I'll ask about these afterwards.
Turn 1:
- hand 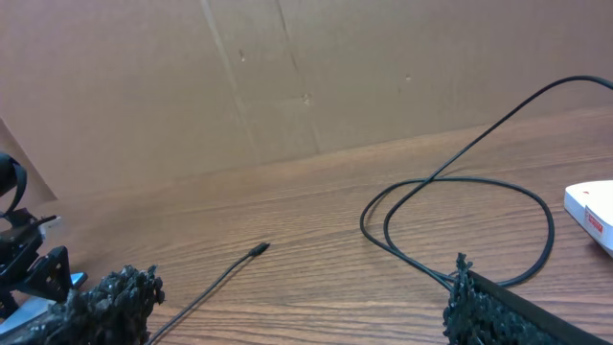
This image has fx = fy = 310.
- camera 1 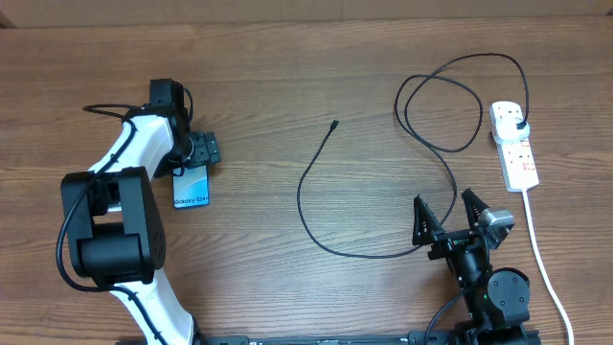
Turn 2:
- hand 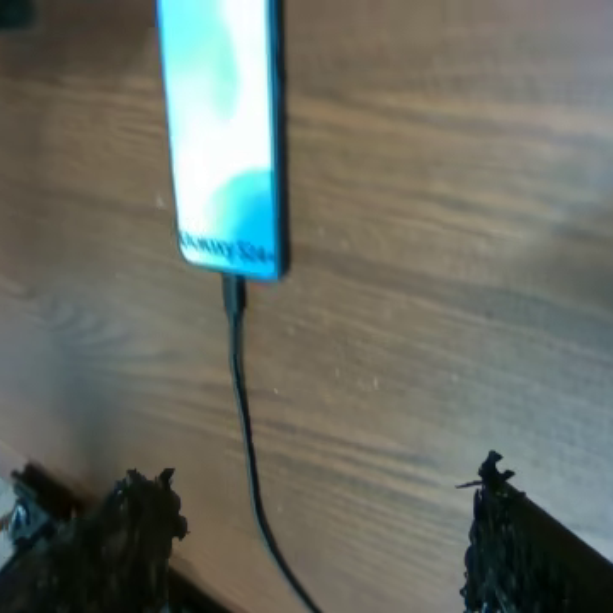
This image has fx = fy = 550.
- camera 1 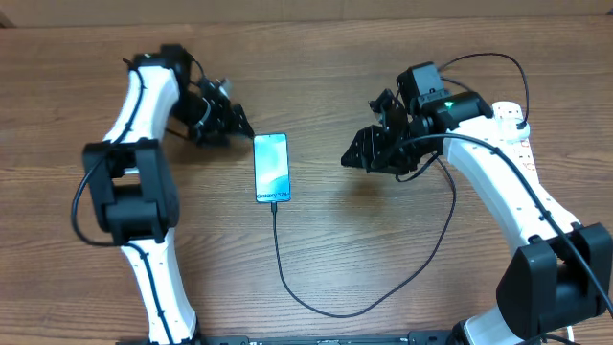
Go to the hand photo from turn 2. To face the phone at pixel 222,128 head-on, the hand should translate 54 millimetres left and 37 millimetres up.
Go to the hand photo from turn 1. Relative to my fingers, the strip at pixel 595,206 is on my right.
